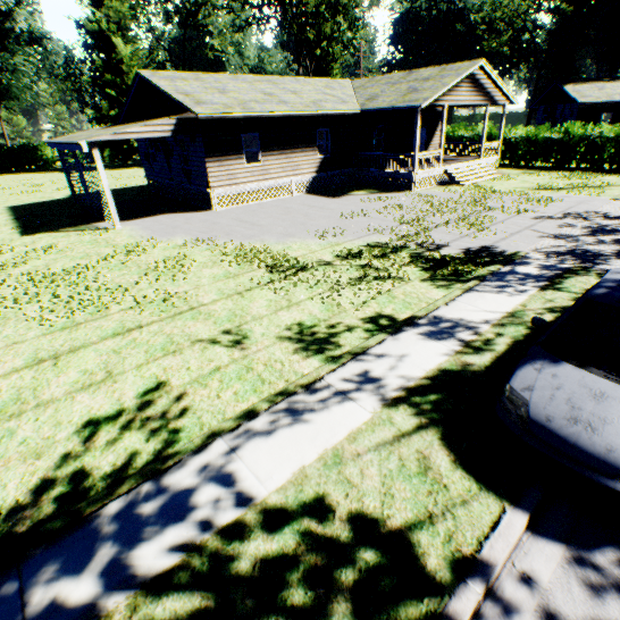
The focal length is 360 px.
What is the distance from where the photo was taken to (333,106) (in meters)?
20.3

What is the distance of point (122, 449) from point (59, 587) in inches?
67.7

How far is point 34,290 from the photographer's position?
10594mm

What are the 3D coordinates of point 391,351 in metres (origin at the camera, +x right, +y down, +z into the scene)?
(1.48, 0.74, 6.56)

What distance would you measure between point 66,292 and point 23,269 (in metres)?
3.40

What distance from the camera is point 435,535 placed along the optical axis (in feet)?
12.1

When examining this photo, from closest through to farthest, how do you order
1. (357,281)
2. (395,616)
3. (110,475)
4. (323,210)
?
(395,616)
(110,475)
(357,281)
(323,210)

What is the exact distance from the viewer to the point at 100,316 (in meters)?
8.84

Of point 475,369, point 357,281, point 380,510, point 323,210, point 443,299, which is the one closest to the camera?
point 380,510

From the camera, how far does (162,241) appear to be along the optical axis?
14.3 metres

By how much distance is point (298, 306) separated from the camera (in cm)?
863

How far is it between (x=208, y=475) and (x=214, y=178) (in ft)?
53.9

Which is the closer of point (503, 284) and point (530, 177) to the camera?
point (503, 284)

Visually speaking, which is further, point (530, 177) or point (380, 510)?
point (530, 177)

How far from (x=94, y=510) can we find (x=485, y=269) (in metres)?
9.56

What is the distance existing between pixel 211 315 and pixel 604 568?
7.54 metres

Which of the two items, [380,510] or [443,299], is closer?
[380,510]

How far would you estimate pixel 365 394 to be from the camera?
561 cm

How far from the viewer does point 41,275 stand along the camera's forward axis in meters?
11.7

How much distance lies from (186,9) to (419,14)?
123 ft

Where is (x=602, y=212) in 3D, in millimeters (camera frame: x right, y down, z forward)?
(12065, -4011, 14247)

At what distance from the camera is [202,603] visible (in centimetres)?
338

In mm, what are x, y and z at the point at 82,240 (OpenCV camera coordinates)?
(-9236, -2877, 15167)
